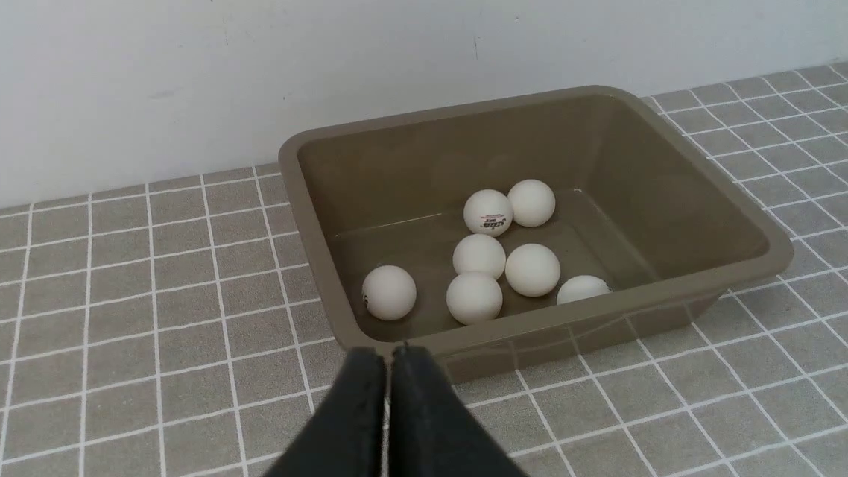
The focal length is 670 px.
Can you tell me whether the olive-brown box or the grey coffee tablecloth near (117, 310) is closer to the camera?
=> The olive-brown box
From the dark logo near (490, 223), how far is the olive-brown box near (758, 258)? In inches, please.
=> Approx. 7.7 in
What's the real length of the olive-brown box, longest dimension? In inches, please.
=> Approx. 11.8 in
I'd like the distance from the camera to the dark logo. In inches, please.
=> Approx. 21.5 in
